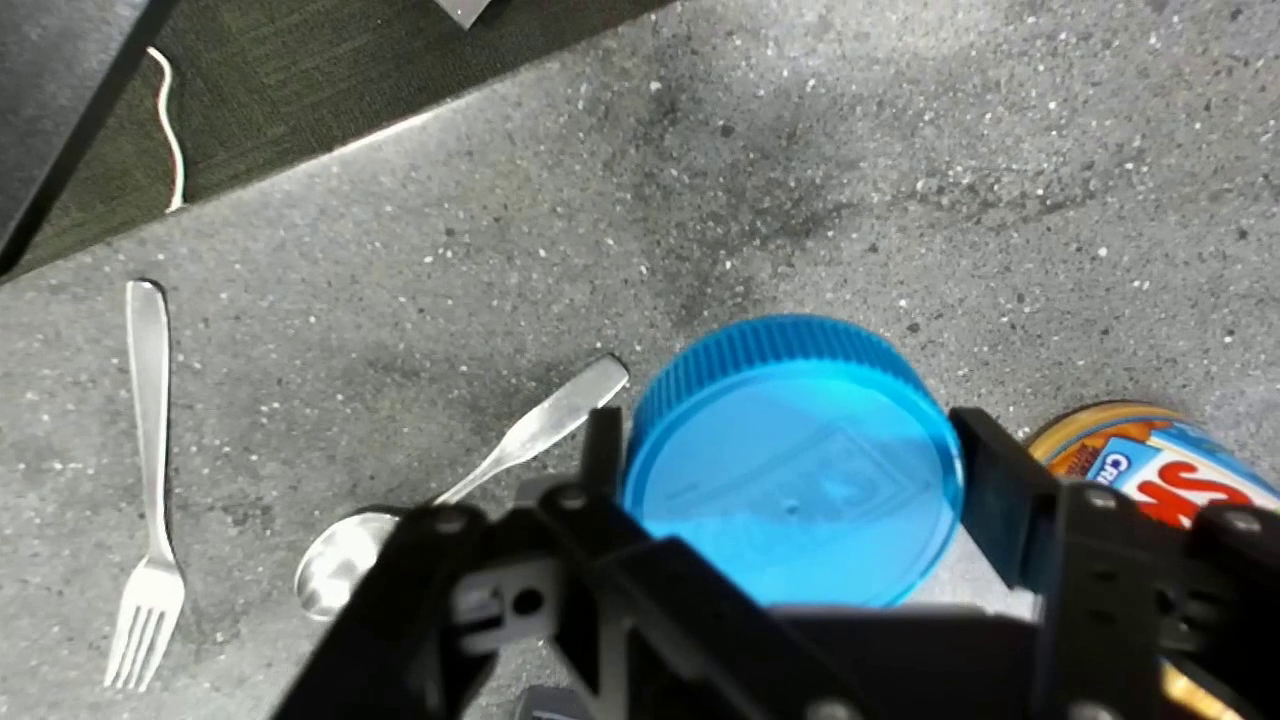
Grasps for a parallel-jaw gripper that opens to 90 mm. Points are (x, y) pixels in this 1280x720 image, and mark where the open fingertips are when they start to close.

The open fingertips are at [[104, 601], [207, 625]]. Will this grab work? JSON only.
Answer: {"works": true}

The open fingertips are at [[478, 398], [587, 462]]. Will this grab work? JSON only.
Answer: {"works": true}

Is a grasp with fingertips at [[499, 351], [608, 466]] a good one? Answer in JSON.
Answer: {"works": true}

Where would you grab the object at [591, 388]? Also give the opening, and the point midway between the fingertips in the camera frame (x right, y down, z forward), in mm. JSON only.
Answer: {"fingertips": [[504, 389], [567, 457]], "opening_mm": 37, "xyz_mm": [-41, 24, 279]}

